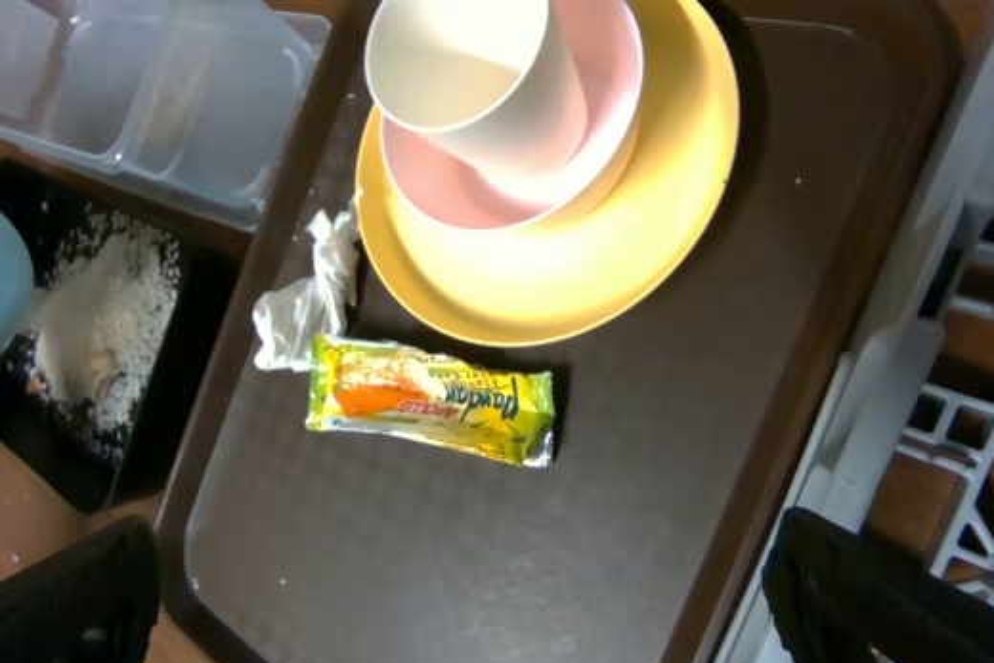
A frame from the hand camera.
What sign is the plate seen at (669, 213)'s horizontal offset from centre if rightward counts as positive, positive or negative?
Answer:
Positive.
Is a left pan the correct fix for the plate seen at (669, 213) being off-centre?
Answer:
No.
